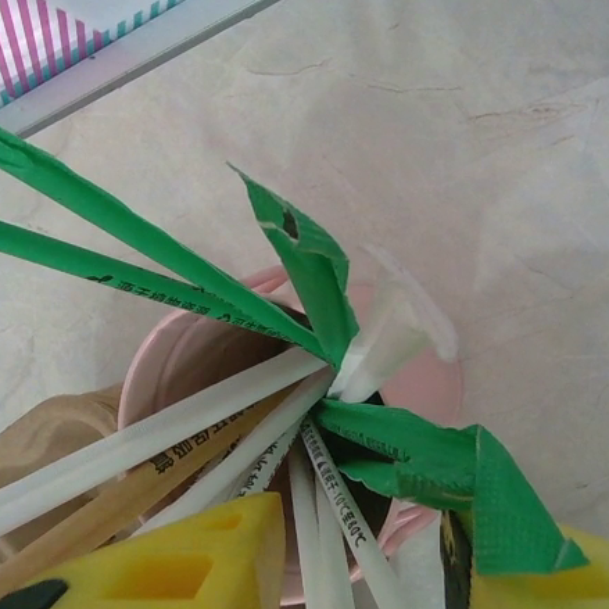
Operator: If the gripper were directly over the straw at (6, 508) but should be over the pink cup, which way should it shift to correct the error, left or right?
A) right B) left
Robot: A)
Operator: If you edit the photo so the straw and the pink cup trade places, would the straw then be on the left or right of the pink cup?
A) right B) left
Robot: A)
